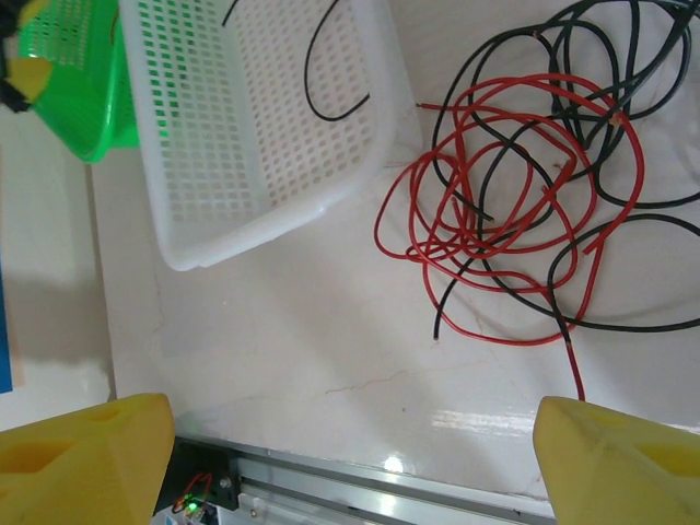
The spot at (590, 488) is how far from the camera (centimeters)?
The estimated depth of the spot at (590, 488) from the camera is 7.5 centimeters.
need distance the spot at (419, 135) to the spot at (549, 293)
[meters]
The Euclidean distance from the spot at (419, 135) to the spot at (549, 293) measures 0.146 meters.
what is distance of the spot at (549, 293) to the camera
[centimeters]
Measured from the camera, the spot at (549, 293) is 26.7 centimeters away.
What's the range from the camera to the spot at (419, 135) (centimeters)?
From the viewpoint of this photo, the spot at (419, 135) is 32.0 centimeters away.
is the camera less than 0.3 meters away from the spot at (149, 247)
no
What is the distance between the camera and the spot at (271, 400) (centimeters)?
From the lens, the spot at (271, 400) is about 45.7 centimeters away.
